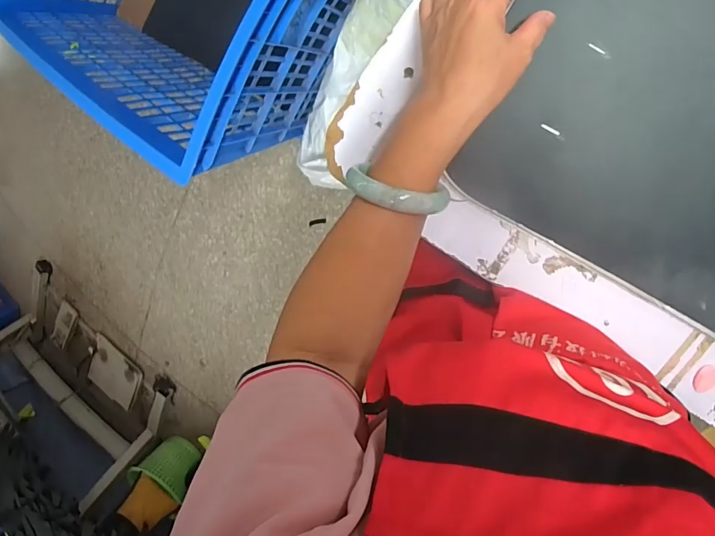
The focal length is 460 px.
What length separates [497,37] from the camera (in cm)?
26.5

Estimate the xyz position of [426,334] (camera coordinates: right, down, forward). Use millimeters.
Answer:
(61, 60, 412)

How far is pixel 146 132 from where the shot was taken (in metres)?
0.652

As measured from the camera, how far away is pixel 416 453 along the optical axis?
8.33 inches

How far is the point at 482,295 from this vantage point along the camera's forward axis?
42.0 centimetres

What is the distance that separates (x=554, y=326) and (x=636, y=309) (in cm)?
9.1

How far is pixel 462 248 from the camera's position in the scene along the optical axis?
1.287ft

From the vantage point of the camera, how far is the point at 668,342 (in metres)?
0.365

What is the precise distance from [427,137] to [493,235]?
0.132m

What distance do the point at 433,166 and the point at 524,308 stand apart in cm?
15.6

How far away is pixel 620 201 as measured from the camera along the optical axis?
13.13 inches

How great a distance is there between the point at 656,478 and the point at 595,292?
0.729 ft

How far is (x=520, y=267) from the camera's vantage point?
384 mm

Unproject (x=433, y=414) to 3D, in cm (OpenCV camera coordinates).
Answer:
(3.6, 7.6, 22.7)

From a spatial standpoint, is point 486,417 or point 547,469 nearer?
point 547,469

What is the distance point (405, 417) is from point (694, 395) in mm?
358

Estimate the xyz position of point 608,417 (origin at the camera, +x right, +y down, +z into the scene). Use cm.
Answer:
(13.6, 8.8, 22.2)

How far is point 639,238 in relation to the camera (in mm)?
339

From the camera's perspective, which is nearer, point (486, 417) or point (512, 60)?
point (486, 417)

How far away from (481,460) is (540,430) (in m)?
0.037
